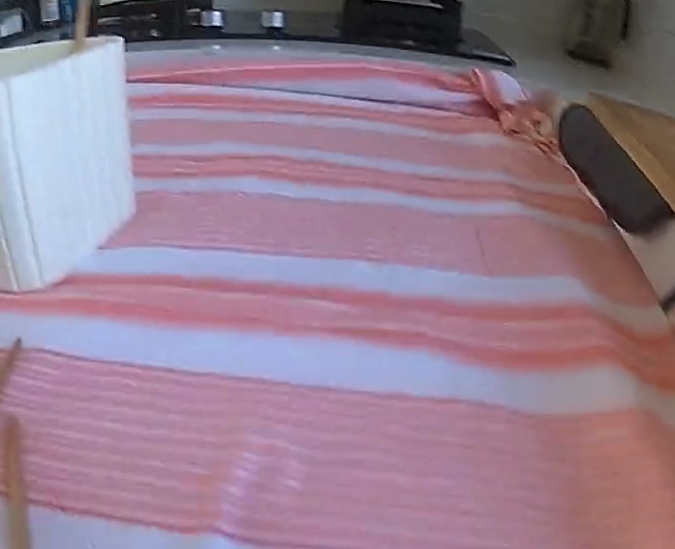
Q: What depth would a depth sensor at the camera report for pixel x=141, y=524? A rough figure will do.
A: Its depth is about 18 cm.
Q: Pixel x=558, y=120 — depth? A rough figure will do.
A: I'd estimate 56 cm.
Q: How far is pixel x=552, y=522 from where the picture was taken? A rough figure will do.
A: It's 19 cm away.
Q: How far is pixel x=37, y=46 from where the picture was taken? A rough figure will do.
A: I'd say 36 cm.
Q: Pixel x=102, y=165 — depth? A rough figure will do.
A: Looks like 34 cm.
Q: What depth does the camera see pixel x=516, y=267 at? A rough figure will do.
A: Approximately 34 cm.
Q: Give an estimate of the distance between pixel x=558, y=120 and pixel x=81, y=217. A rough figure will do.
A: Around 45 cm.
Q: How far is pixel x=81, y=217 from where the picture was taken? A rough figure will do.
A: Around 33 cm.
